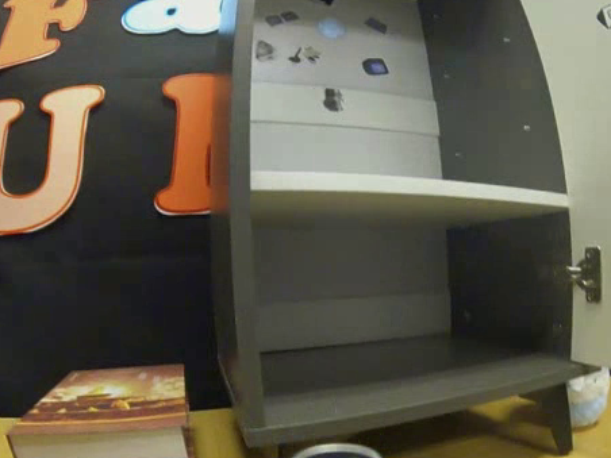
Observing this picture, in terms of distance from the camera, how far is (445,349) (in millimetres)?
518

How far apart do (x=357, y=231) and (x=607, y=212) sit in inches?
13.54

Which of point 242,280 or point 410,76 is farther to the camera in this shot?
point 410,76

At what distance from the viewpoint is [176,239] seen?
0.712 metres

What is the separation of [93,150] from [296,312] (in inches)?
19.08

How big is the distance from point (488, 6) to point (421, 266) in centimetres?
47.7

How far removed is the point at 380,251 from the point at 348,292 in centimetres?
8.2

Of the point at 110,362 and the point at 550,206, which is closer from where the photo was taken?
the point at 550,206

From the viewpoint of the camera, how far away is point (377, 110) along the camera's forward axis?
664 mm

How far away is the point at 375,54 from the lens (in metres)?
0.690

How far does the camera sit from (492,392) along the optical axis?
1.118 ft

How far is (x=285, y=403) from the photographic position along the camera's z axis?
354 mm

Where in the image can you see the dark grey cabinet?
[406, 201]

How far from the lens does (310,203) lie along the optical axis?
0.395 metres

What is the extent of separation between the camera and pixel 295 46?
2.161 feet

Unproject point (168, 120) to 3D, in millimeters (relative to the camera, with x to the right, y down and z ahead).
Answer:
(-245, -226, 736)

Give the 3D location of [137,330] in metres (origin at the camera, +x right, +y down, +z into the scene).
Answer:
(-0.288, 0.183, 0.682)

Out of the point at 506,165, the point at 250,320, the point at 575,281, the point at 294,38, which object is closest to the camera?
the point at 250,320
